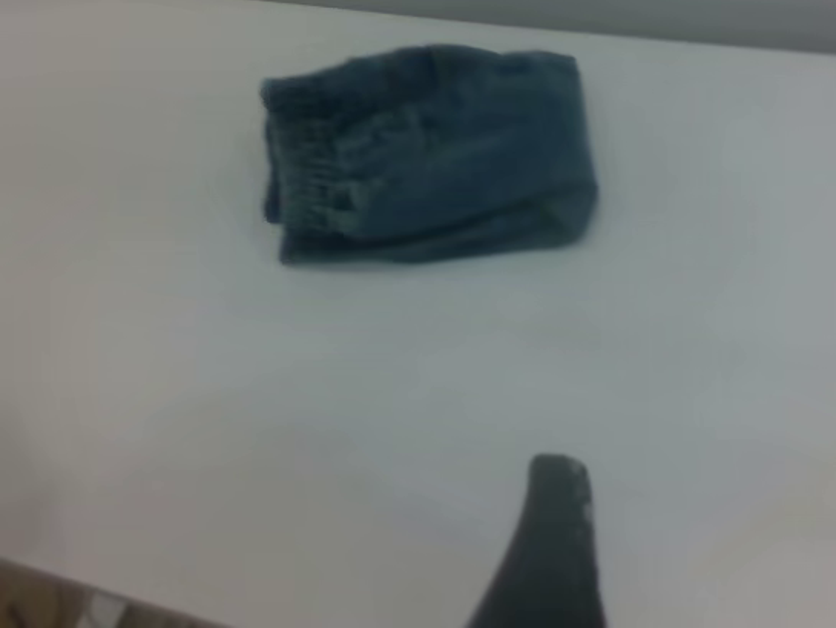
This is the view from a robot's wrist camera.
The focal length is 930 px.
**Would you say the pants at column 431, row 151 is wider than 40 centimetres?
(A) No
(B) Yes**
A

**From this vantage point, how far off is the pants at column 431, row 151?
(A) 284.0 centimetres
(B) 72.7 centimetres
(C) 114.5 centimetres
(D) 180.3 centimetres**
B

